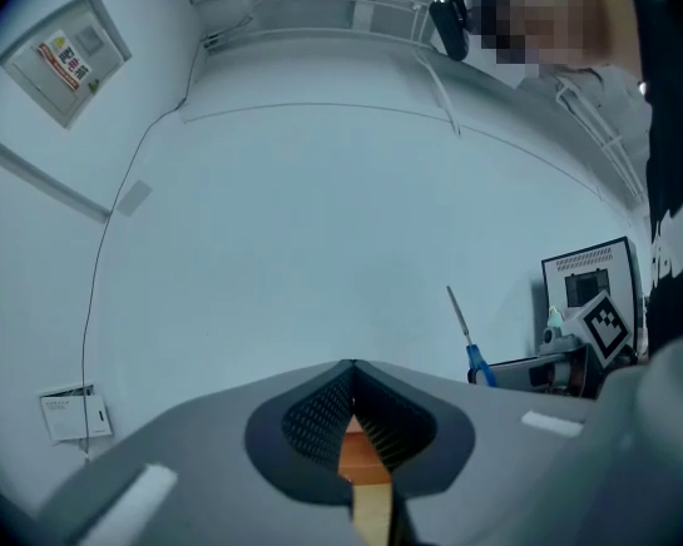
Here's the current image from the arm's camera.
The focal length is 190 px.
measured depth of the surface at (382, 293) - 0.662m.
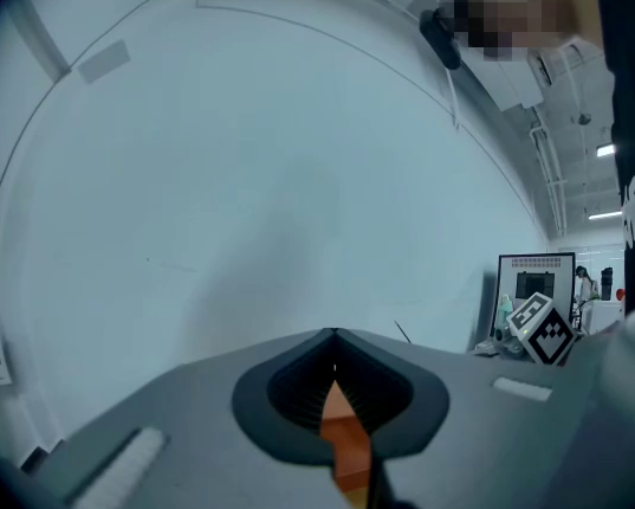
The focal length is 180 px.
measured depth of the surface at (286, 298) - 0.458m.
